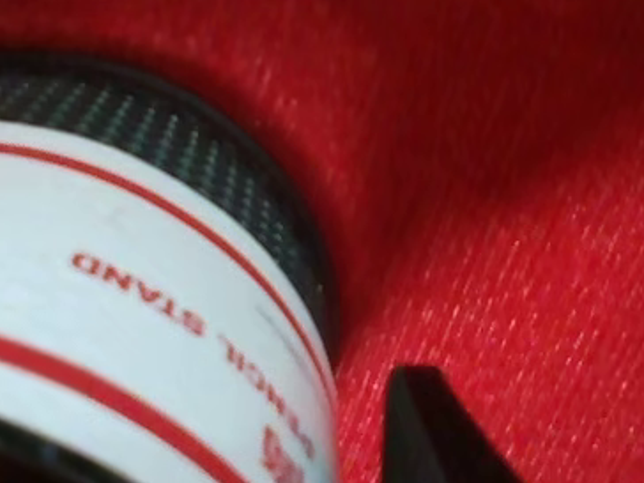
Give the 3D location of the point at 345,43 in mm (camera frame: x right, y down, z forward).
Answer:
(3, -26, 139)

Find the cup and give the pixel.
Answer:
(46, 328)

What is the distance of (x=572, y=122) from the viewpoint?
14.5cm

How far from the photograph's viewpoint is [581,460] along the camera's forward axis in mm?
169

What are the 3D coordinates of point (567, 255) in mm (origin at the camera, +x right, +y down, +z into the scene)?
(35, 2, 154)

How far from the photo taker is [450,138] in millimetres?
145

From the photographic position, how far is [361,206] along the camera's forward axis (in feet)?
0.490

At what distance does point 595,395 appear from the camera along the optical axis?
0.164 meters

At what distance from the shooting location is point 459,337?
0.159 metres

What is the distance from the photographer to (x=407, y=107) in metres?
0.143

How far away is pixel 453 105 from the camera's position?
143mm

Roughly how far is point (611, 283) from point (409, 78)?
0.141ft

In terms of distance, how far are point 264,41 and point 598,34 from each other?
44mm

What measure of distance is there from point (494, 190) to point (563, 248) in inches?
0.54

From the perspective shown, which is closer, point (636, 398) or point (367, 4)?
point (367, 4)

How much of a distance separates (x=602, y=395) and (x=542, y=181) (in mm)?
37

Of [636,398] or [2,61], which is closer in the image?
[2,61]
